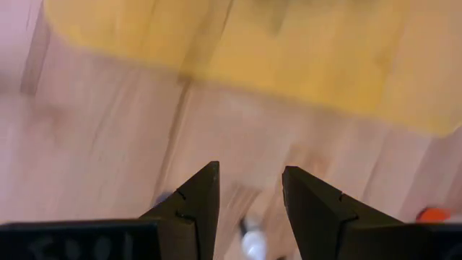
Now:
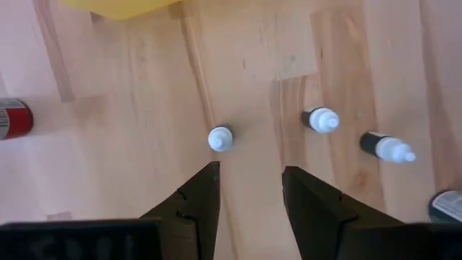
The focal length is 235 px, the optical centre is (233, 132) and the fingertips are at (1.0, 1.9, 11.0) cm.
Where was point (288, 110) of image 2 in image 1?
[231, 213]
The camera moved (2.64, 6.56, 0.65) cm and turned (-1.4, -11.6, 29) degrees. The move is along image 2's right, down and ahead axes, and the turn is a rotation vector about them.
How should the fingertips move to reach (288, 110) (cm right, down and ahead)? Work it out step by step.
In image 1: (231, 213)
Lens distortion: small
With the camera's turn undone = (231, 213) rotated by (1.4, 11.6, -29) degrees = (317, 188)
Disparity in y = 188 - 110 = 78 px
Pixels from centre = 188 - 132 = 56 px
Depth = (focal length * move down - pixels from centre * move ahead) / disparity = (235 * 6.56 - 56 * 0.65) / 78 = (1541.6 - 36.4) / 78 = 1505.2 / 78 = 19.3 cm
Right of the camera = (x - centre x) * depth / focal length = (288 - 233) * 19.3 / 235 = 4.5 cm
Down from the camera = (y - centre y) * depth / focal length = (110 - 132) * 19.3 / 235 = -1.8 cm
From the fingertips = (right, down, depth) - fingertips = (4.5, -1.8, 19.3) - (1.0, 1.9, 11.0) = (3.5, -3.7, 8.3) cm
Between the fingers? no
